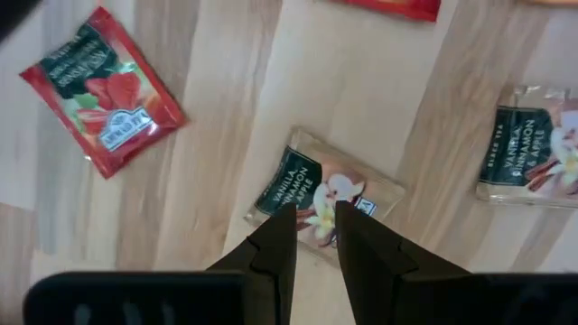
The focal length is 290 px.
Question: Someone behind the camera is looking at the beige sachet located at (302,181). Which way should they turn their head to see the red sachet located at (99,90), left or right?
Answer: left

Question: To put a marker next to the red sachet located at (99,90) on the side farthest from the beige sachet located at (302,181), should it go on the right or left of the red sachet located at (99,90) in the photo?
Answer: left

